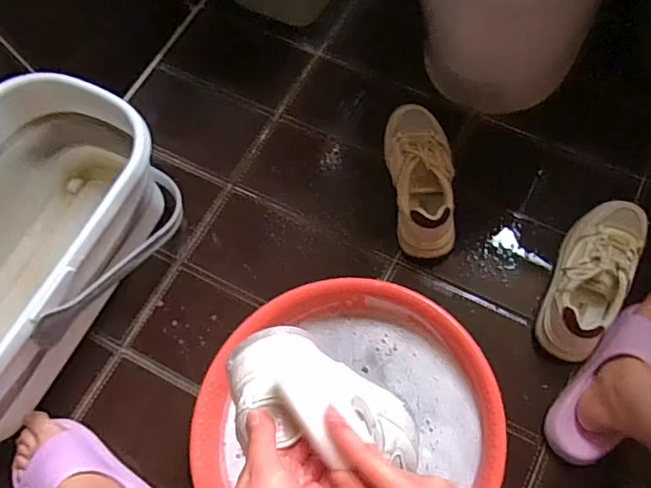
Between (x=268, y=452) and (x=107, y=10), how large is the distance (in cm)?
79.7

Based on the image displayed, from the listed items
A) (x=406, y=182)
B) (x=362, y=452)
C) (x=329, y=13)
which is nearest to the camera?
(x=362, y=452)

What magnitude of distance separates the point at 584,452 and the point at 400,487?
416 mm

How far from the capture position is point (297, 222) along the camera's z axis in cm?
85.4

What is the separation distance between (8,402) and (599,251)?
2.605ft

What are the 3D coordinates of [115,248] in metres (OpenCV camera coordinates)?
(-0.280, 0.007, 0.749)

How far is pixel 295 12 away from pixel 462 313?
2.051ft

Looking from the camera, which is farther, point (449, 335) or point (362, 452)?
point (449, 335)

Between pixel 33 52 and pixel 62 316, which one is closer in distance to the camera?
pixel 62 316

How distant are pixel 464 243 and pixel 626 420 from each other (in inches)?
13.40

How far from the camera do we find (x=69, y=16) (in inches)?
32.95

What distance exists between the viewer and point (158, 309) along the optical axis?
828 millimetres

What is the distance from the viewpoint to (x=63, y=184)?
2.809ft

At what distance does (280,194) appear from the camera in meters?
0.880

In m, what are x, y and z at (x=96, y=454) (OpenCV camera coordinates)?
(-0.297, 0.277, 0.717)

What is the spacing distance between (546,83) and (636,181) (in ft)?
0.738

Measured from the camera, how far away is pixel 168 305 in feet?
2.721

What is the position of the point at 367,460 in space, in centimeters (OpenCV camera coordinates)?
(3.0, 15.0, 35.6)

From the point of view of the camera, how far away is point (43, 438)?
0.733 m

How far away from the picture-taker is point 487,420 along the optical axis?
1.960 feet

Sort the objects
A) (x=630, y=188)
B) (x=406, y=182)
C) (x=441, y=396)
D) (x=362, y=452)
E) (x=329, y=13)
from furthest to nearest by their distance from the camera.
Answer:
(x=329, y=13)
(x=630, y=188)
(x=406, y=182)
(x=441, y=396)
(x=362, y=452)

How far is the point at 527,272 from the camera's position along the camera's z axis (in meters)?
0.782

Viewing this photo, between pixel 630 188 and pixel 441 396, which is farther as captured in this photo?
pixel 630 188
